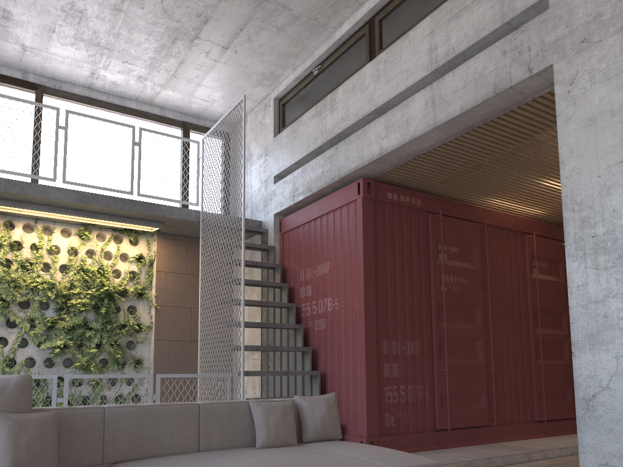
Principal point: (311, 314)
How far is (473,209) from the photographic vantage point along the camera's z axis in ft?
23.0

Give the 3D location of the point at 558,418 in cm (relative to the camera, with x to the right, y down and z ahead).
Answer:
(349, 148, 753)

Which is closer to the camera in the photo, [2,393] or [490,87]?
[2,393]

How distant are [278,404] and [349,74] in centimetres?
433

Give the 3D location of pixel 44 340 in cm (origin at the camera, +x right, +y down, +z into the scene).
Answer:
(-360, 36, 720)

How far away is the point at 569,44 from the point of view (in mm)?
3849

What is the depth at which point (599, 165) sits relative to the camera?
3.61 m

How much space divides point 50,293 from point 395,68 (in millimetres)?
5018

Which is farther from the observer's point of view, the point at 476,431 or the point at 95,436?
the point at 476,431

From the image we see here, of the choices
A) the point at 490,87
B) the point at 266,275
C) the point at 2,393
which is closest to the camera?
the point at 2,393

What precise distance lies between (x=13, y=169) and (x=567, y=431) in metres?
8.45

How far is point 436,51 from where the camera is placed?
4.99m

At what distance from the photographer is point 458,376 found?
6523 mm

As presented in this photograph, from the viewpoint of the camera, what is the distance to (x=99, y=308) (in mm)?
7430

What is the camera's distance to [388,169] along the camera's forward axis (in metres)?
5.96

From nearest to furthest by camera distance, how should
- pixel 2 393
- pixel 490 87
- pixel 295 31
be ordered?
pixel 2 393 → pixel 490 87 → pixel 295 31

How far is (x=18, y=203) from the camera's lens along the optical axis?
6.39m

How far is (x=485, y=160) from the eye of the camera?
5724 millimetres

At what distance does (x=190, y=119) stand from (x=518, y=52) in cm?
566

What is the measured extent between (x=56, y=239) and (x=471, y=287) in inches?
219

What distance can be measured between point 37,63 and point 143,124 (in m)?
1.56

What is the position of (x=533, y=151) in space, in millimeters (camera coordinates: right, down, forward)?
(2306, -1693, 5548)

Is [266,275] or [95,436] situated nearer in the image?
[95,436]
